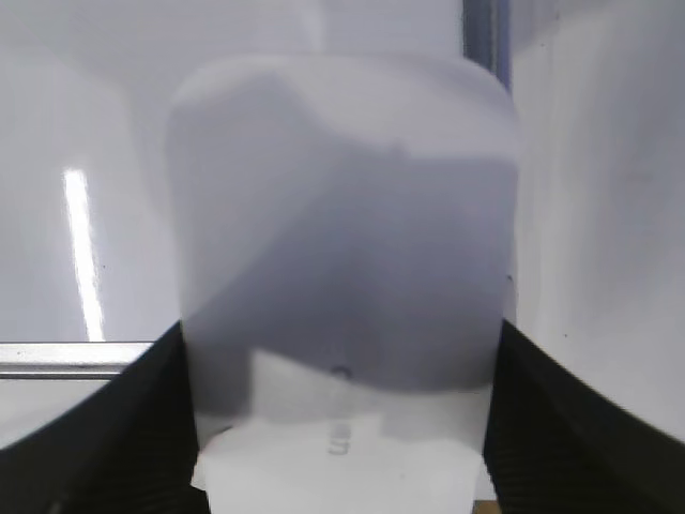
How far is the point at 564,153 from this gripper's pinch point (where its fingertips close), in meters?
0.15

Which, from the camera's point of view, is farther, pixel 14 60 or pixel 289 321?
pixel 14 60

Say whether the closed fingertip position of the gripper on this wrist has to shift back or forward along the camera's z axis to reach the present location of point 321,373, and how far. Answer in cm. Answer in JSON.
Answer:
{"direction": "back", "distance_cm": 1.9}

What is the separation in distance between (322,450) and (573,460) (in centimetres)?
5.1

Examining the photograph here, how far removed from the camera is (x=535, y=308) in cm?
23.9

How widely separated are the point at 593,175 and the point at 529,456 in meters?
0.17

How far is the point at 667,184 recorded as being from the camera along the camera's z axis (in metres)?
0.22

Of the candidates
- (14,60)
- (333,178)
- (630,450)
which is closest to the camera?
(630,450)

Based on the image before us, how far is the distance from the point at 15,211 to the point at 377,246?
230 millimetres

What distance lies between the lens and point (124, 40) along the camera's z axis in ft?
0.76

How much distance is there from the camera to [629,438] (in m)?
0.07

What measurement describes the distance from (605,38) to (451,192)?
0.16 m

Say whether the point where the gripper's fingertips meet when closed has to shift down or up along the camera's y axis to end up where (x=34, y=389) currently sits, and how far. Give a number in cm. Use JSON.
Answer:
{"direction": "down", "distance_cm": 5.3}

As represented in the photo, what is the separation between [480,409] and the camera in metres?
0.11

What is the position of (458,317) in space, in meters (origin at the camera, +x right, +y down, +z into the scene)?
(0.022, 0.015, 0.100)

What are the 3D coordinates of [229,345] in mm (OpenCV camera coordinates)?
(-22, 21, 101)

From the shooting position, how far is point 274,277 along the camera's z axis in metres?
0.10

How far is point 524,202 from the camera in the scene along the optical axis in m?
0.23

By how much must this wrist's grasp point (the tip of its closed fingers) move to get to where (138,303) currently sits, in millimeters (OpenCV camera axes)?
(-99, 7, 135)

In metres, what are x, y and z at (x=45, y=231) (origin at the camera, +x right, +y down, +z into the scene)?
(-0.144, -0.003, 0.255)

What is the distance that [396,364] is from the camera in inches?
3.99

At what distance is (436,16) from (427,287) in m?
0.16

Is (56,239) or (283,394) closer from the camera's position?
(283,394)

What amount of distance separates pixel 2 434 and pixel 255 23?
0.824ft

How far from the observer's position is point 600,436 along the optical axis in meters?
0.07

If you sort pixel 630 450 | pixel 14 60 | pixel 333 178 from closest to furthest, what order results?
pixel 630 450, pixel 333 178, pixel 14 60

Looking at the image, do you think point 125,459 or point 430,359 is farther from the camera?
point 430,359
